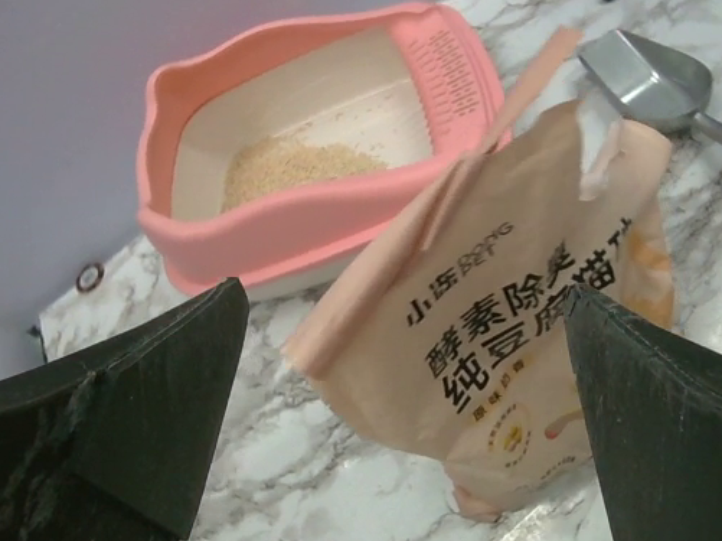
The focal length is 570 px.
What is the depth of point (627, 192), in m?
0.335
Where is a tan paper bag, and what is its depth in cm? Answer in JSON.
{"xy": [434, 348], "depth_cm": 27.4}
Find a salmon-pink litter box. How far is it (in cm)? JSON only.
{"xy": [397, 82], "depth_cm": 67.9}
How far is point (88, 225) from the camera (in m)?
0.677
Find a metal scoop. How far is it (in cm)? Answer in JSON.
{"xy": [656, 85], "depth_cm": 56.4}
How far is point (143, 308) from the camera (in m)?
0.648
